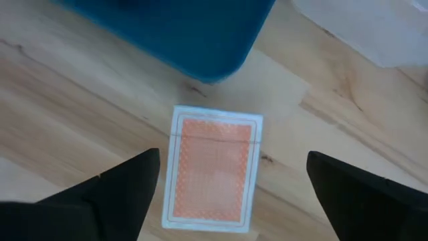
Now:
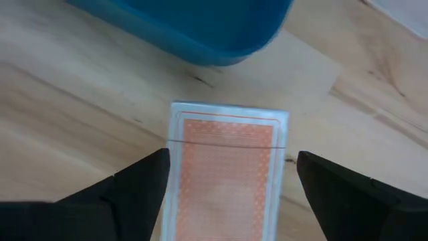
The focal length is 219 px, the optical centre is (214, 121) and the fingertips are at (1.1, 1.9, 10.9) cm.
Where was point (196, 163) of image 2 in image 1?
[191, 152]
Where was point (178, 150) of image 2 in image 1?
[178, 142]
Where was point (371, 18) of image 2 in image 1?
[334, 45]
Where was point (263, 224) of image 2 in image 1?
[242, 203]
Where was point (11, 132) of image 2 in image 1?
[51, 120]
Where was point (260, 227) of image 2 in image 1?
[240, 205]
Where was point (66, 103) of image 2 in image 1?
[93, 101]
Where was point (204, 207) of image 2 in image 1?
[197, 187]
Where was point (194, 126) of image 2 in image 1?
[191, 124]
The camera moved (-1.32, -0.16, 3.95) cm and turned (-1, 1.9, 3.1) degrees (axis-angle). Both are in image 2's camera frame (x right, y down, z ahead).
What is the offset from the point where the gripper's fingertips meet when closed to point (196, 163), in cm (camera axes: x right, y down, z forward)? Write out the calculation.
Same point in image 1: (191, 152)
Lens distortion: small
With the camera's turn undone = (191, 152) rotated by (1, -1.9, -3.1) degrees = (185, 150)
Parallax in y = 150 − 163 = -13 px
Pixels from centre = 150 − 121 = 29 px
Depth = (focal length × move down − pixels from centre × move ahead) / parallax = (219 × (-0.16) − 29 × 3.95) / (-13) = (-35.04 − 114.55) / (-13) = -149.59 / (-13) = 11.5 cm
Right of the camera = (x − centre x) × depth / focal length = (196 − 214) × 11.5 / 219 = -0.9 cm
Down from the camera = (y − centre y) × depth / focal length = (163 − 121) × 11.5 / 219 = 2.2 cm
Offset = (right, down, depth) − fingertips = (-0.9, 2.2, 11.5) − (1.1, 1.9, 10.9) = (-2.0, 0.3, 0.6) cm
If I closed now, would that point be between the fingertips? maybe
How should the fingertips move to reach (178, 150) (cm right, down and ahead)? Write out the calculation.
Same point in image 1: (178, 142)
Lens distortion: small, but the parallax is too slight for a reliable depth
Depth by eye ≈ 12.0 cm
Right of the camera = (x − centre x) × depth / focal length = (178 − 214) × 12.0 / 219 = -2.0 cm
Down from the camera = (y − centre y) × depth / focal length = (150 − 121) × 12.0 / 219 = 1.6 cm
Offset = (right, down, depth) − fingertips = (-2.0, 1.6, 12.0) − (1.1, 1.9, 10.9) = (-3.1, -0.3, 1.1) cm
If I closed now, would that point be between the fingertips? maybe
